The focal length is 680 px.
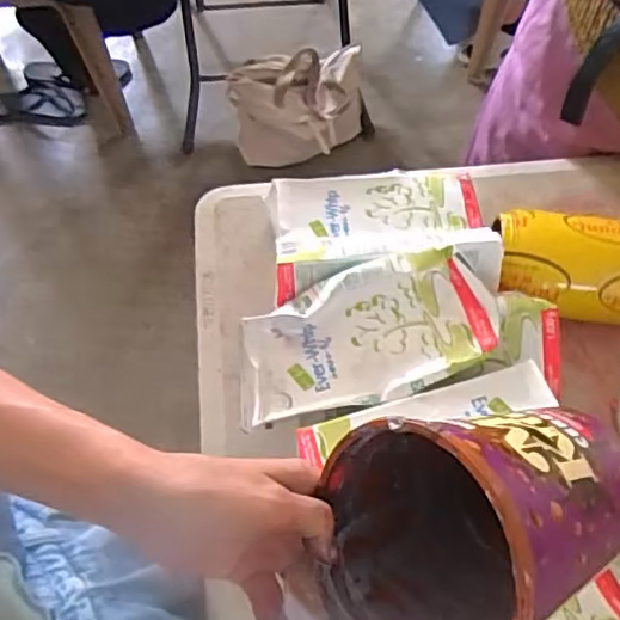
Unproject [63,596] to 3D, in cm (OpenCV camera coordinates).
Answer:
(-13.9, 16.3, 39.6)

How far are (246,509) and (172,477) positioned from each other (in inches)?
1.45

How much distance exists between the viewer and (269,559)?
0.340 meters

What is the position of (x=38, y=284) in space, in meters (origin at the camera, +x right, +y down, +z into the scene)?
(-0.598, -0.056, 1.554)

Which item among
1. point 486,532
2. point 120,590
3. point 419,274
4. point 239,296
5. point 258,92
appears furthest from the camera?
point 258,92

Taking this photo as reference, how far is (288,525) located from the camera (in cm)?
31.2

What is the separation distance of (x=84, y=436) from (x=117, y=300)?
1.253m

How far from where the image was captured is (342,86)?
1.574 m

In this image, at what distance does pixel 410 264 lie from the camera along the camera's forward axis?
55.4 cm

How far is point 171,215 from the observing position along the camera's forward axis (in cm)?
160.1

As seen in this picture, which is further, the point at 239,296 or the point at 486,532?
the point at 239,296

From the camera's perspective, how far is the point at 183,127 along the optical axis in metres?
1.723

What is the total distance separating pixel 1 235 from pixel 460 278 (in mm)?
1317

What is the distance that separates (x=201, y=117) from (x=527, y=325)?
1.313m

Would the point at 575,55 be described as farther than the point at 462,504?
Yes

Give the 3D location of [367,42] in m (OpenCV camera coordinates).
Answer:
(0.163, -0.741, 1.886)

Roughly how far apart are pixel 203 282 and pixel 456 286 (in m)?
0.259

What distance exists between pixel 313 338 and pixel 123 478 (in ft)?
0.860

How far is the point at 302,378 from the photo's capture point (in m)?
0.548

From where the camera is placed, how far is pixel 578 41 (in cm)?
69.0

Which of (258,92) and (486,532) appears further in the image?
(258,92)

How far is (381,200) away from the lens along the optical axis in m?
0.671

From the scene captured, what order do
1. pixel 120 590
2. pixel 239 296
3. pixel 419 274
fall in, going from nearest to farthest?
1. pixel 120 590
2. pixel 419 274
3. pixel 239 296
